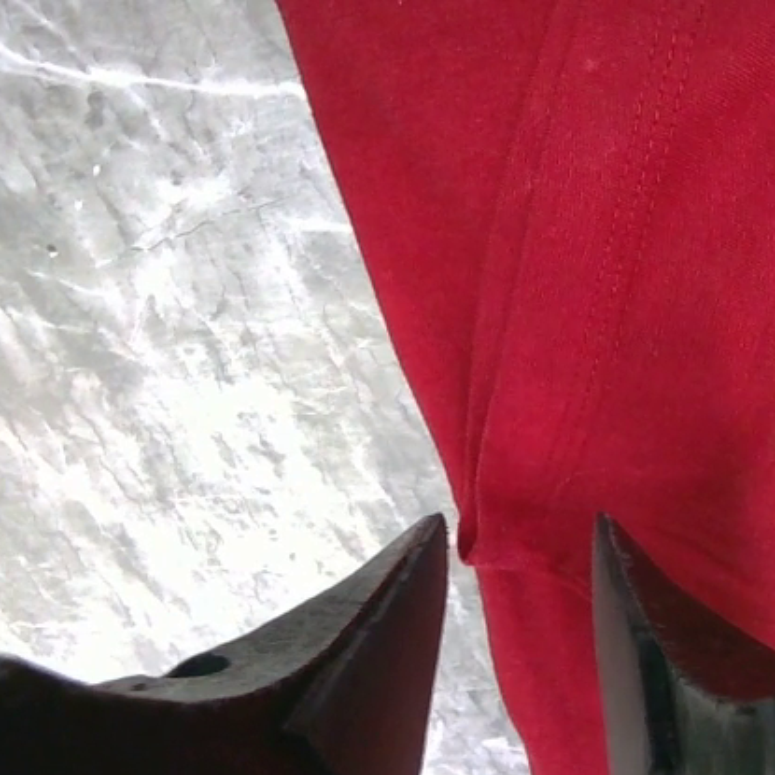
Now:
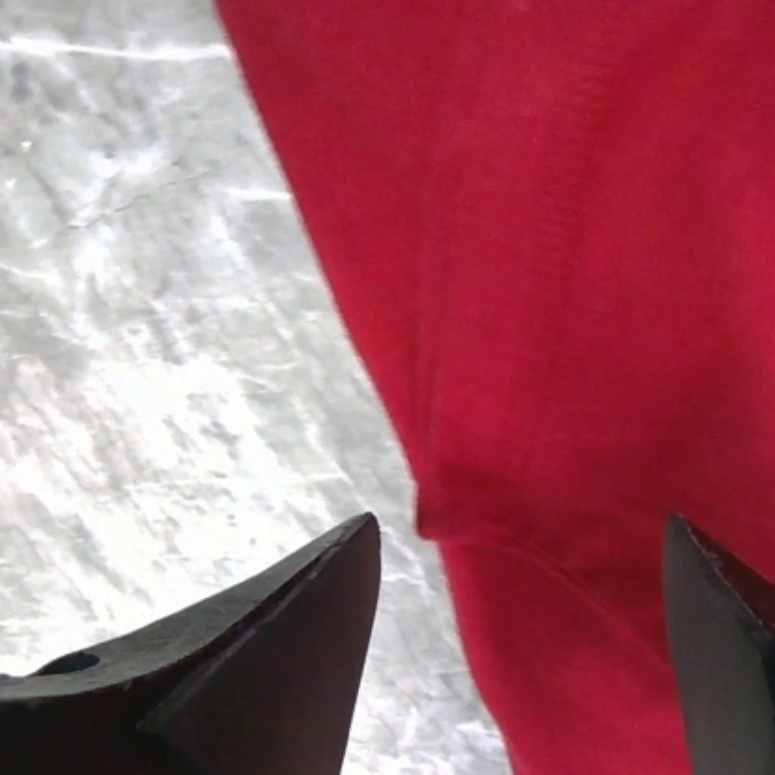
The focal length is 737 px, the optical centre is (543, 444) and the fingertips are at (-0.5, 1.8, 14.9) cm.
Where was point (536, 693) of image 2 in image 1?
[563, 713]
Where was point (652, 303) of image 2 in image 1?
[701, 350]
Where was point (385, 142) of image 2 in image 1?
[451, 186]
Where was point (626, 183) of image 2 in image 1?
[684, 238]
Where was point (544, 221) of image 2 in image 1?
[602, 269]
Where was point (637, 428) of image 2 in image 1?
[677, 466]
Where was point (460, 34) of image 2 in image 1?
[532, 90]
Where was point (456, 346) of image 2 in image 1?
[508, 381]
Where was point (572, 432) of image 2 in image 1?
[614, 466]
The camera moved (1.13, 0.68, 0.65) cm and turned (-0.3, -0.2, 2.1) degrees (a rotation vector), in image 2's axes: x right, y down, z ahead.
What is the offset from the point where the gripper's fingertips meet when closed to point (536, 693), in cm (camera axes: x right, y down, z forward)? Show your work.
In image 1: (563, 713)
Lens distortion: small
Without the rotation = (563, 713) rotated by (0.3, 0.2, -2.1) degrees = (575, 708)
Shift in x = 575 - 536 = 39 px
Pixels from centre = 575 - 543 = 32 px
Depth = (focal length * move right - pixels from centre * move ahead) / shift = (737 * 1.13 - 32 * 0.65) / 39 = (832.81 - 20.8) / 39 = 812.01 / 39 = 20.8 cm
Right of the camera = (x - centre x) * depth / focal length = (536 - 543) * 20.8 / 737 = -0.2 cm
Down from the camera = (y - centre y) * depth / focal length = (693 - 444) * 20.8 / 737 = 7.0 cm
From the fingertips = (right, down, depth) - fingertips = (-0.2, 7.0, 20.8) - (-0.5, 1.8, 14.9) = (0.3, 5.2, 5.9) cm
Would the fingertips close on that exact spot? no
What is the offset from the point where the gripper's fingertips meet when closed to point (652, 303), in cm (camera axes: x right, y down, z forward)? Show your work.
In image 1: (701, 350)
Lens distortion: small
Without the rotation = (701, 350) rotated by (0.3, 0.2, -2.1) degrees = (700, 340)
Shift in x = 700 - 652 = 48 px
Pixels from centre = 700 - 543 = 157 px
Depth = (focal length * move right - pixels from centre * move ahead) / shift = (737 * 1.13 - 157 * 0.65) / 48 = (832.81 - 102.05) / 48 = 730.76 / 48 = 15.2 cm
Right of the camera = (x - centre x) * depth / focal length = (652 - 543) * 15.2 / 737 = 2.2 cm
Down from the camera = (y - centre y) * depth / focal length = (303 - 444) * 15.2 / 737 = -2.9 cm
From the fingertips = (right, down, depth) - fingertips = (2.2, -2.9, 15.2) - (-0.5, 1.8, 14.9) = (2.7, -4.7, 0.3) cm
Would the fingertips close on that exact spot? no
